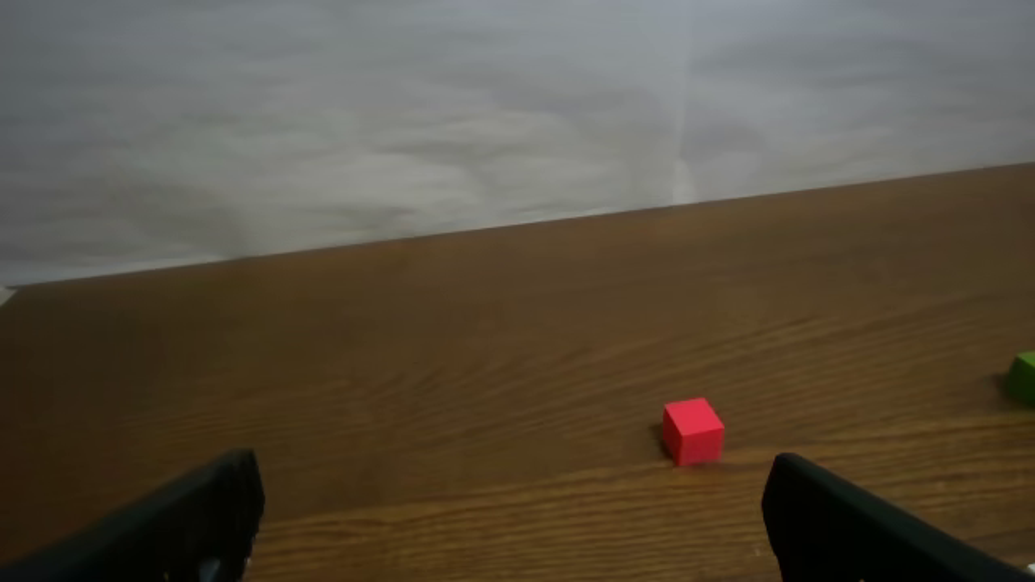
### Depth of the red cube located at 694,432 from the viewer? I need it in m. Just the number.
0.301

### Could you tell me the width of the red cube located at 694,432? I need it in m. Just the number.
0.034

### How far into the scene is the green cube located at 1022,375, counting from the camera? I need it in m. Just the number.
0.328

